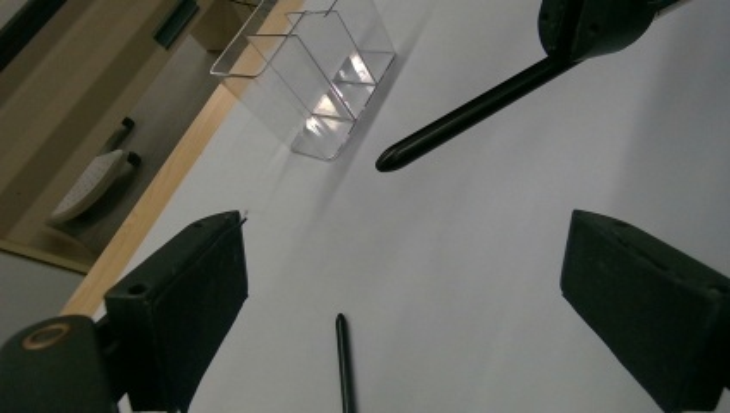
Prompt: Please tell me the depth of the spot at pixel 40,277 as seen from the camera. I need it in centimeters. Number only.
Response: 115.9

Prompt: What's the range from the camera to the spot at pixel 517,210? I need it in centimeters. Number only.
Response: 23.1

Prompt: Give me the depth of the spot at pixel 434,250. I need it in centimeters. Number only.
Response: 24.3

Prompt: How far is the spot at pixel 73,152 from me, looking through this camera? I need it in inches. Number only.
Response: 46.9

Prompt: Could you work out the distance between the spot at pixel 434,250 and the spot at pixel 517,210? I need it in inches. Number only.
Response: 2.2

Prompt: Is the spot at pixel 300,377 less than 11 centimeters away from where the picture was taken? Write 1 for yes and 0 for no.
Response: 0

